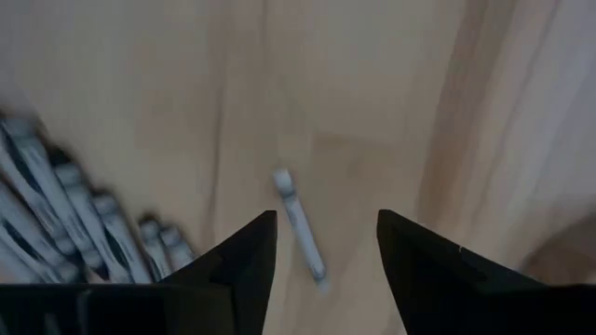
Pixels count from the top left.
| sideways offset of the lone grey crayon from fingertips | 1.1 centimetres left. |
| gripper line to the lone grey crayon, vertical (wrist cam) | 3.7 centimetres down. |
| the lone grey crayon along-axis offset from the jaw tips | 5.7 centimetres. |
